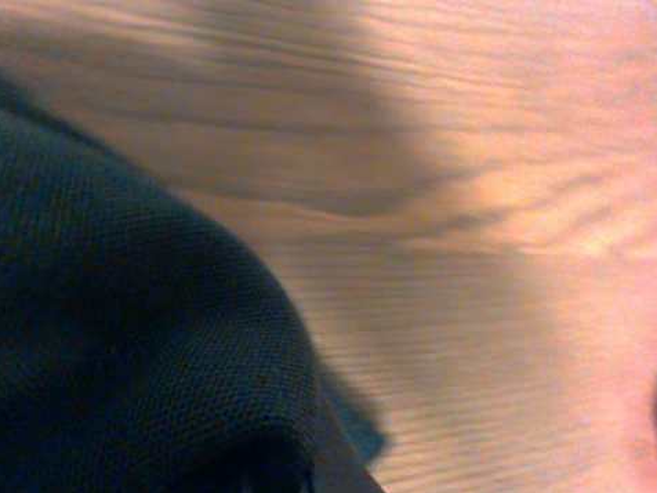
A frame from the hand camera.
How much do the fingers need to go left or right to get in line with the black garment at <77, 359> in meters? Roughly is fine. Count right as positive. -0.04
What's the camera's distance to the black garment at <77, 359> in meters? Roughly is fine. 0.10
